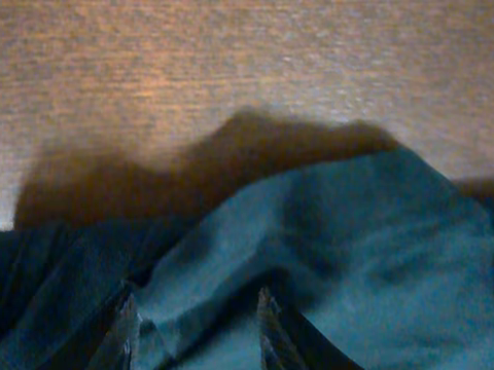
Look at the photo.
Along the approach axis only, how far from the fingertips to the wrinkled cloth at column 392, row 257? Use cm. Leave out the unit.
2.3
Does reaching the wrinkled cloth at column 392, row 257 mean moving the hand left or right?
right
